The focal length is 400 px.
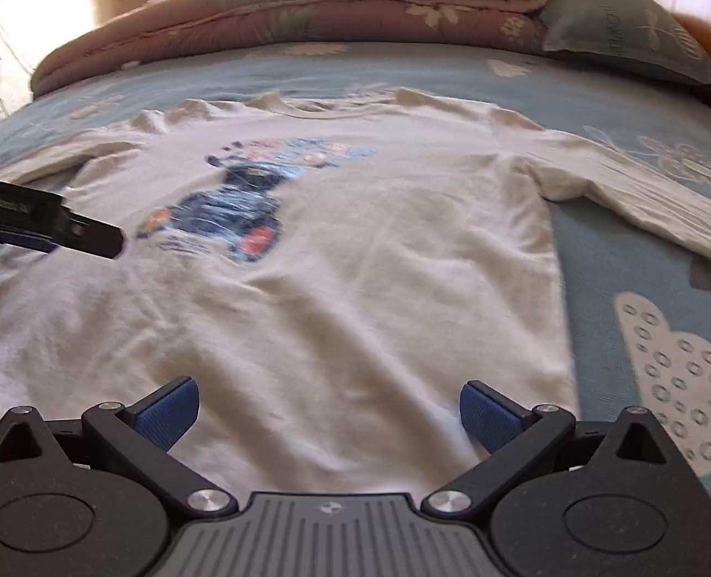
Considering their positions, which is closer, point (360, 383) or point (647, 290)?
point (360, 383)

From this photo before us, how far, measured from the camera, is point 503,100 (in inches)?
17.66

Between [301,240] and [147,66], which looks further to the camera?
[147,66]

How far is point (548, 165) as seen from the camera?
0.271 metres

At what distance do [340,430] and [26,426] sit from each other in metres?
0.110

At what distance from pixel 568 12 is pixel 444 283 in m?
0.819

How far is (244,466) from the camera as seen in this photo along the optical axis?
5.45 inches

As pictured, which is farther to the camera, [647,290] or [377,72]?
[377,72]

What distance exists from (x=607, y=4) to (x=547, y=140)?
626 mm

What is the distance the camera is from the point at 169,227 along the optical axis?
0.816ft

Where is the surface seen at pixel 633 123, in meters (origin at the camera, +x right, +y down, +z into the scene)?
(0.375, -0.218, 0.421)

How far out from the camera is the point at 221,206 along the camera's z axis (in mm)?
269

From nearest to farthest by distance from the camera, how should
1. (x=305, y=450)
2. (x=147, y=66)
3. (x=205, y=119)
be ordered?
(x=305, y=450)
(x=205, y=119)
(x=147, y=66)

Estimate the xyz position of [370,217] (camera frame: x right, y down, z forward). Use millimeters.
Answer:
(9, -44, 250)

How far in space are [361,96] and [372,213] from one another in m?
0.279

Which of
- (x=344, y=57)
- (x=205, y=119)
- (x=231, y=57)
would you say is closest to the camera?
(x=205, y=119)

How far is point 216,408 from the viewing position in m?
0.155

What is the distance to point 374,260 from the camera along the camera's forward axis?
0.717 feet

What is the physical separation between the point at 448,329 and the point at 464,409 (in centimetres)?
4.8

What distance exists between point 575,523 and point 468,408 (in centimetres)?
8.7

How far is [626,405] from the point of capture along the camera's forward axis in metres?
0.148

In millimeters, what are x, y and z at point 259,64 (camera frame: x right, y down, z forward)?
(-170, -408, 650)

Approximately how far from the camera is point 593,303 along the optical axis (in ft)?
0.635
